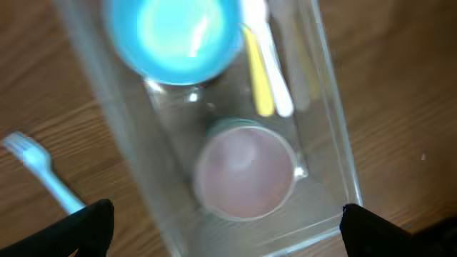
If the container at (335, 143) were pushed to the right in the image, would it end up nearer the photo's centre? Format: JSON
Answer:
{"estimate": "no"}
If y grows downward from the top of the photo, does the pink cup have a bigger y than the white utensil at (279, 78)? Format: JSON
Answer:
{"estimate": "yes"}
